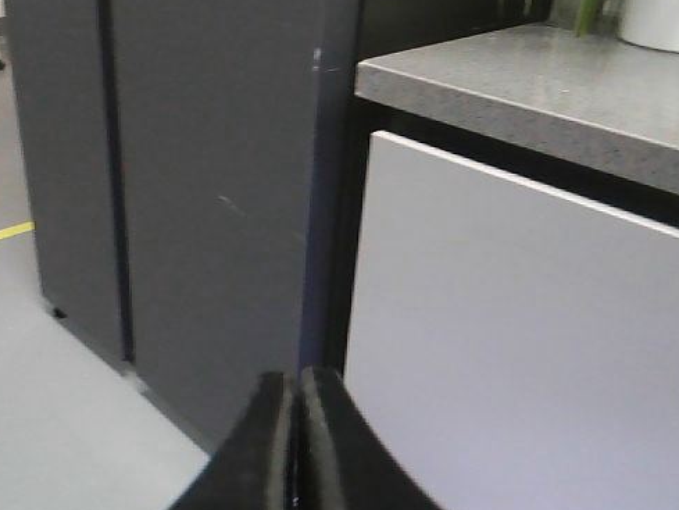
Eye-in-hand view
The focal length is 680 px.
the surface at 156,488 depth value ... 126.4 centimeters.
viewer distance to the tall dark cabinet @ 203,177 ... 107.2 centimeters.
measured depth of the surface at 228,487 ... 8.0 centimeters.
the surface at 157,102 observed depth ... 109.8 centimeters.
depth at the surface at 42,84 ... 133.8 centimeters.
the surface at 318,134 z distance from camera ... 87.8 centimeters.
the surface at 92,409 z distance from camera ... 142.6 centimeters.
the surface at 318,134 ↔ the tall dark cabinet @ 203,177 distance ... 27.3 centimeters.
